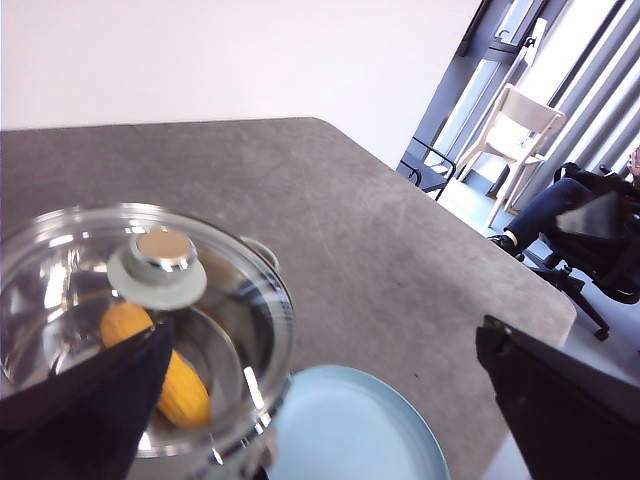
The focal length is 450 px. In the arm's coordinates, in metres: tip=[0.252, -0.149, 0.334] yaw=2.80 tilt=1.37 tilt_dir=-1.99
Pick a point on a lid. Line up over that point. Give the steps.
Lid: pixel (60, 291)
Going straight down, the gripper lands: below the picture
Gap right in the picture ≈ -0.166 m
Gap up in the picture ≈ 0.211 m
Picture right, in the arm's axes = (cos(yaw), sin(yaw)) = (cos(2.80), sin(2.80)) = (-0.942, 0.335)
Picture up, in the arm's axes = (-sin(yaw), cos(yaw)) = (-0.335, -0.942)
Move = gap right · picture right + gap up · picture up = -0.166 · (-0.942, 0.335) + 0.211 · (-0.335, -0.942) = (0.086, -0.254) m
Target = tip + move = (0.252, -0.149) + (0.086, -0.254) = (0.338, -0.403) m
Distance to move = √(0.086² + (-0.254)²) = 0.268 m
Already lined up (within 0.02 m)? 0.268 ≥ 0.02, so no
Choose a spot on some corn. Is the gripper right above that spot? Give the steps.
Corn: pixel (167, 376)
Going straight down, the gripper lands: below the picture
Gap right in the picture ≈ -0.038 m
Gap up in the picture ≈ -0.033 m (as if seen from straight overhead; perspective puts the point's pixel above the landing spot)
Picture right, in the arm's axes = (cos(yaw), sin(yaw)) = (cos(2.80), sin(2.80)) = (-0.942, 0.335)
Picture up, in the arm's axes = (-sin(yaw), cos(yaw)) = (-0.335, -0.942)
Move = gap right · picture right + gap up · picture up = -0.038 · (-0.942, 0.335) + (-0.033) · (-0.335, -0.942) = (0.047, 0.018) m
Target = tip + move = (0.252, -0.149) + (0.047, 0.018) = (0.299, -0.131) m
Distance to move = √(0.047² + 0.018²) = 0.050 m
Lined up (within 0.02 m)? 0.050 ≥ 0.02, so no
